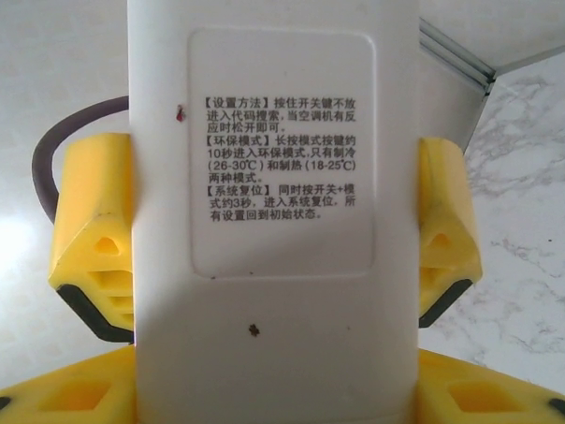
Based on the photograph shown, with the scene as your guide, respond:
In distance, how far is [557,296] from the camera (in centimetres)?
43.2

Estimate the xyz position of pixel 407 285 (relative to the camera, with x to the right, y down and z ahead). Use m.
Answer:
(0.023, 0.014, 0.068)

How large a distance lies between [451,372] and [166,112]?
73 millimetres

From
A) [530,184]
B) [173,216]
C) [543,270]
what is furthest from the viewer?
[530,184]

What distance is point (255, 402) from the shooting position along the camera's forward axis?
0.207ft

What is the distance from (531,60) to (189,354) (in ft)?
2.63

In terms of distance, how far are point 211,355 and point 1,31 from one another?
69.7cm

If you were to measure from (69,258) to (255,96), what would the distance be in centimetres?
4.4

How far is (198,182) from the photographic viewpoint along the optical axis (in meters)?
0.06

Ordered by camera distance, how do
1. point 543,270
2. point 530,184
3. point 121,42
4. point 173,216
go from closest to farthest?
point 173,216 < point 543,270 < point 530,184 < point 121,42

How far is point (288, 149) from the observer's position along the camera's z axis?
6.4 centimetres

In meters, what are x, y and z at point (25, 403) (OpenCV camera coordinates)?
(-0.043, 0.032, 0.060)

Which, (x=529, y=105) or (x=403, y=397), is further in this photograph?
(x=529, y=105)

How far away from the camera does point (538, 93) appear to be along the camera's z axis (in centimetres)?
59.7

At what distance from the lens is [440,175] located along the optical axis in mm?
67

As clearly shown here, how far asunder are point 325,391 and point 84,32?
2.231 ft

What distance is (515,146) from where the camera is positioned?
0.59m

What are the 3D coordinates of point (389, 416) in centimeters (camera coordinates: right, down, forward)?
(2.0, 3.7, 6.7)

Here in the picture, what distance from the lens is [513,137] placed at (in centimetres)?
60.5

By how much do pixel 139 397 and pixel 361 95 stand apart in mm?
67

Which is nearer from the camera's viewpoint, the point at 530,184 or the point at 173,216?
the point at 173,216

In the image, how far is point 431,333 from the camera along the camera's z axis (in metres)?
0.58

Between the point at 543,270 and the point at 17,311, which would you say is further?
the point at 17,311
